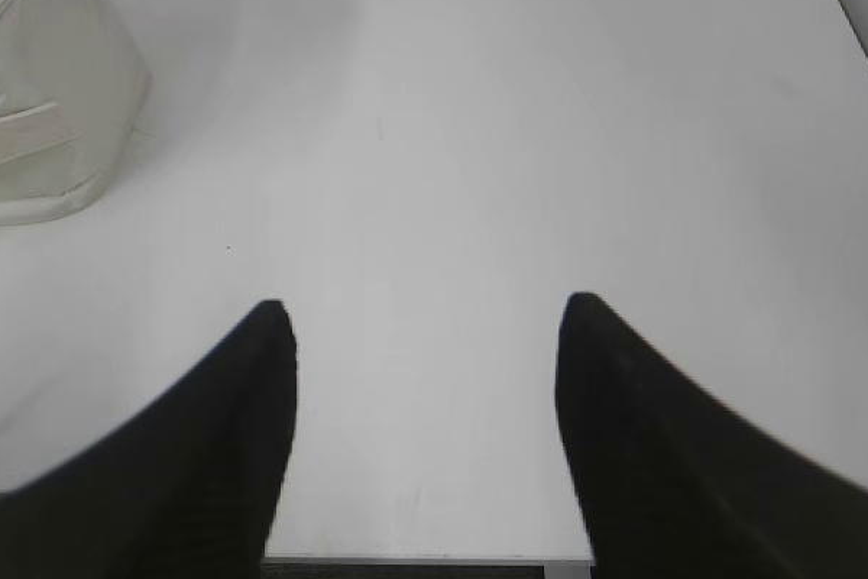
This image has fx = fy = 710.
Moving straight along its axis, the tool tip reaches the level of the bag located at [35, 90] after 10 inches.
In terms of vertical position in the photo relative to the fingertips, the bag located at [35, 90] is further up.
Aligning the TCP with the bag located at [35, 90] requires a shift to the left.
